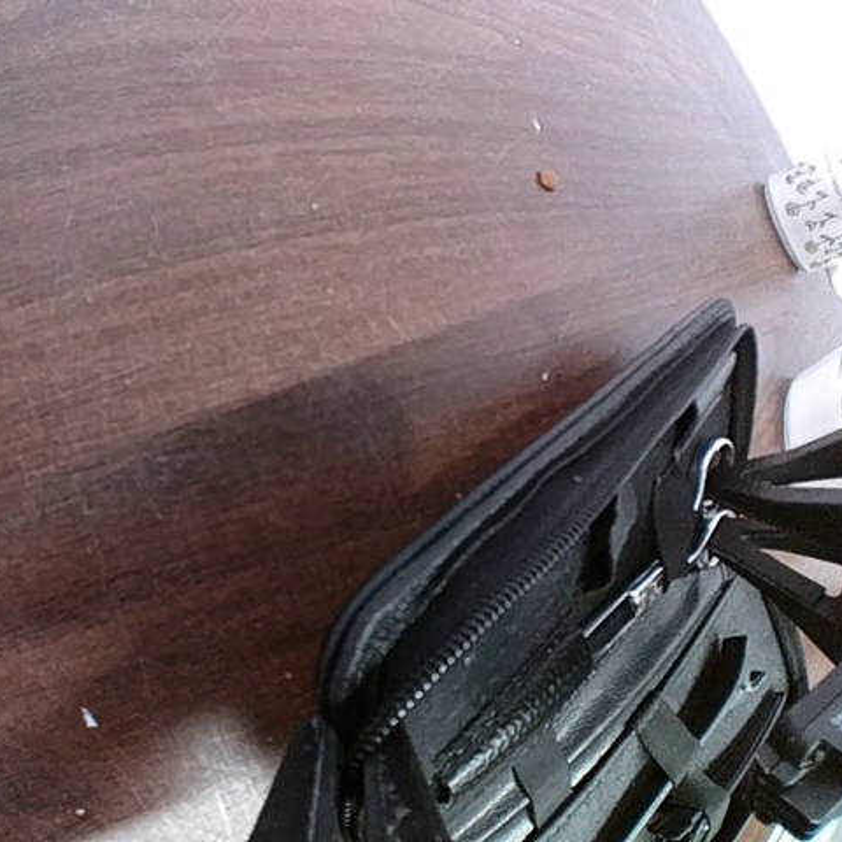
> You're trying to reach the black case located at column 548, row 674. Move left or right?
Right.
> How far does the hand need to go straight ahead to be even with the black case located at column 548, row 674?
39 mm.
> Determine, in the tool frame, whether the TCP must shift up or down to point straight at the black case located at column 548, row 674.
Down.
